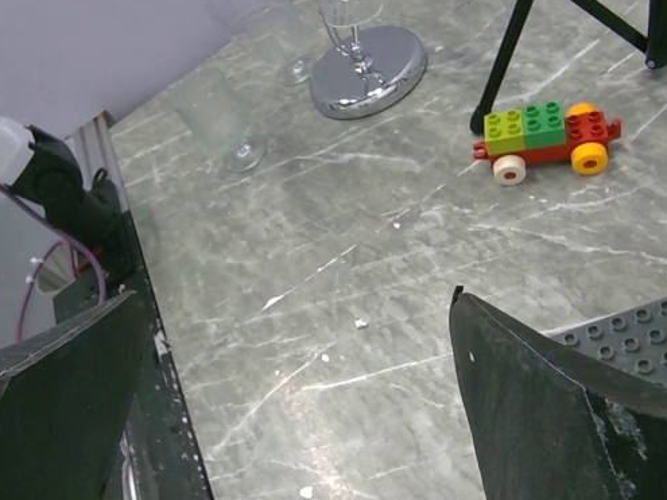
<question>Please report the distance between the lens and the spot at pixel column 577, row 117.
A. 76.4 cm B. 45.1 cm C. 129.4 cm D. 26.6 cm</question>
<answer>B. 45.1 cm</answer>
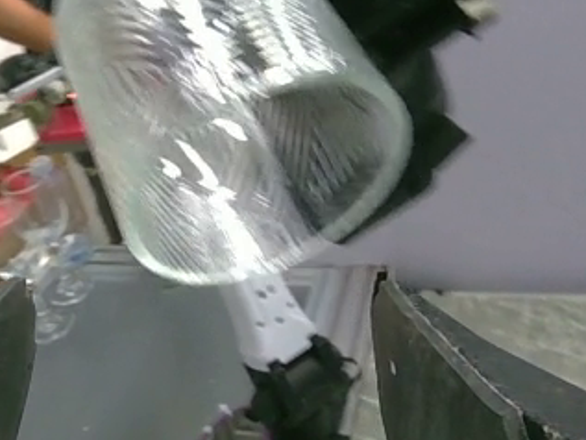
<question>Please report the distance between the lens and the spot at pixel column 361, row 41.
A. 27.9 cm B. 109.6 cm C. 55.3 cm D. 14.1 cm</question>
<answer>A. 27.9 cm</answer>
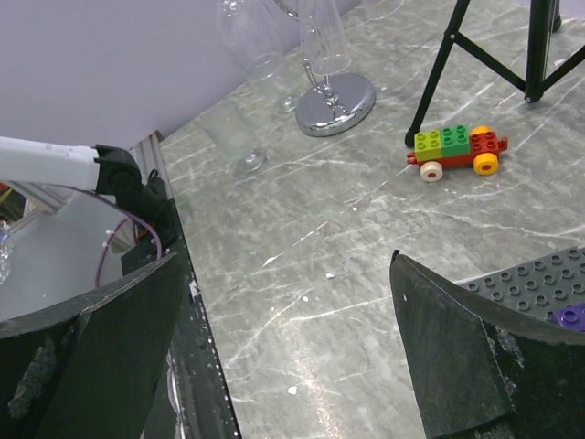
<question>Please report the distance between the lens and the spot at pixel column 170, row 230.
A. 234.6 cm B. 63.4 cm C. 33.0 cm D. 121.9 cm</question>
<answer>B. 63.4 cm</answer>
